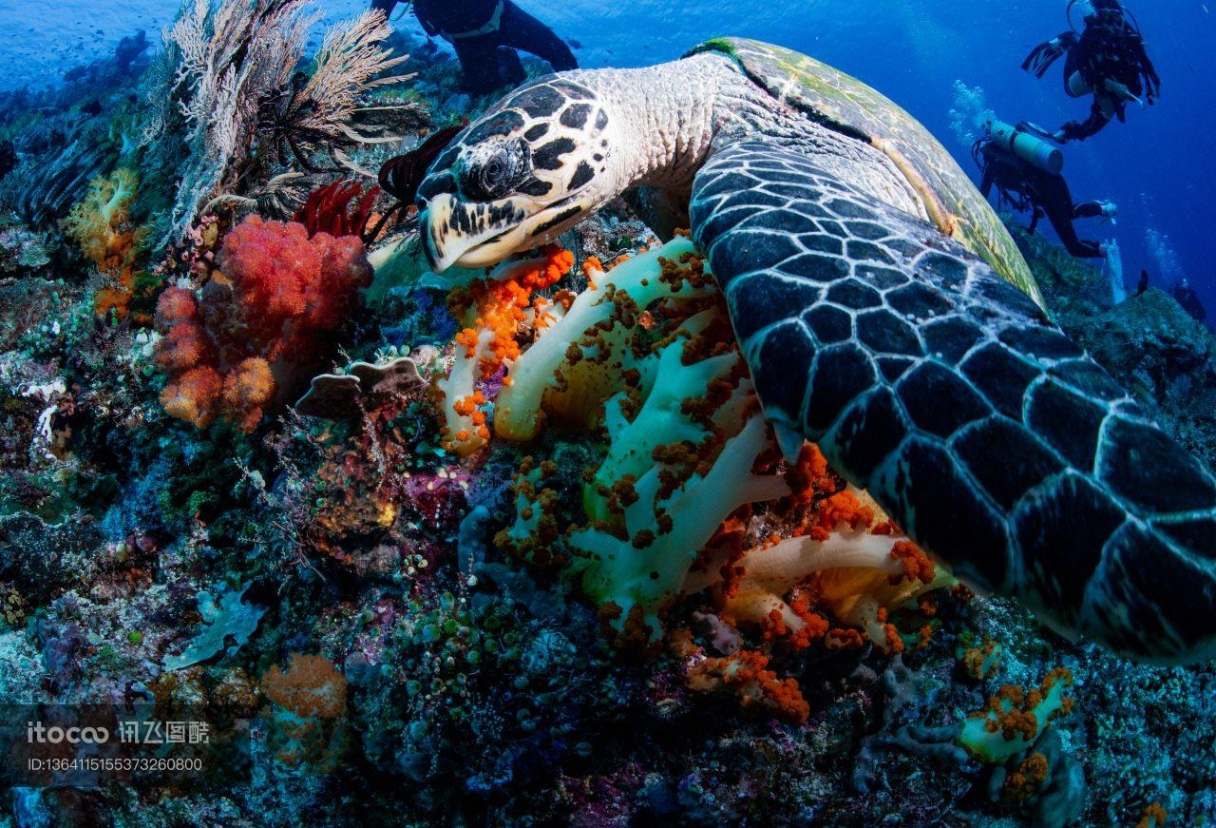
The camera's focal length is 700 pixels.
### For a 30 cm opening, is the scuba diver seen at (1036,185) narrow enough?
no

